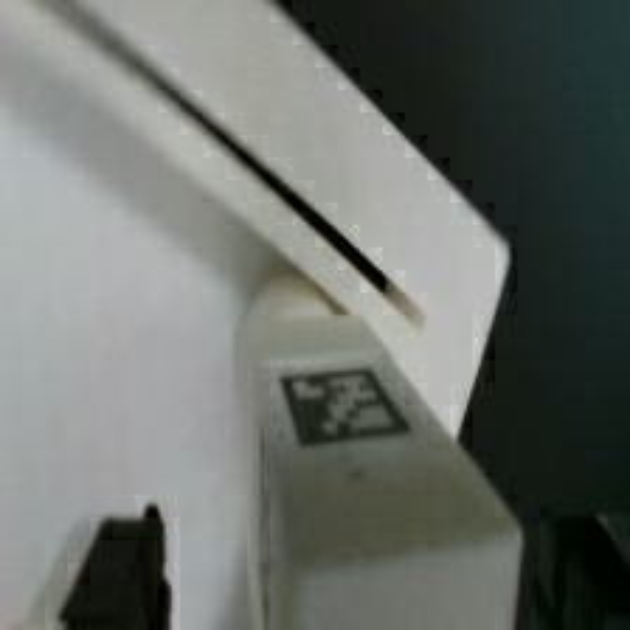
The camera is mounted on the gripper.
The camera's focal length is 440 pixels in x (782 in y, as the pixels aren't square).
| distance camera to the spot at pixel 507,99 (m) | 0.152 |
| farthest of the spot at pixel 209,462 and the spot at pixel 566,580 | spot at pixel 209,462 |
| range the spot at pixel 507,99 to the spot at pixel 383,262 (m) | 0.067 |
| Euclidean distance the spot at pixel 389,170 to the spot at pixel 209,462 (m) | 0.077 |
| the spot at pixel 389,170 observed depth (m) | 0.115 |
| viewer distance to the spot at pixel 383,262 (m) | 0.118 |
